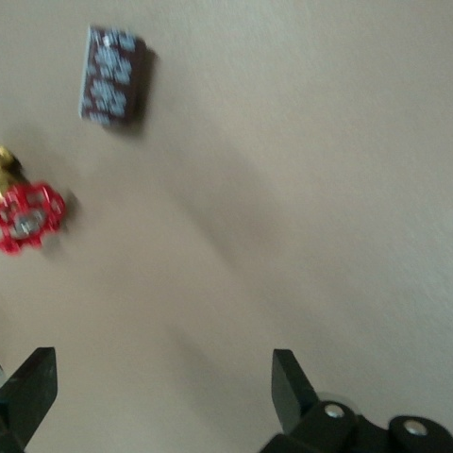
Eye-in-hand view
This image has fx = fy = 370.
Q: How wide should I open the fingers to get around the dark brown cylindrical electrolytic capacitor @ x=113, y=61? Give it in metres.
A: 0.029 metres
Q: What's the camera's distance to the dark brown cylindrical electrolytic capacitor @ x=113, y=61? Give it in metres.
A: 0.186 metres
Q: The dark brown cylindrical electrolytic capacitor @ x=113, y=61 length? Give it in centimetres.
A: 4.7 centimetres
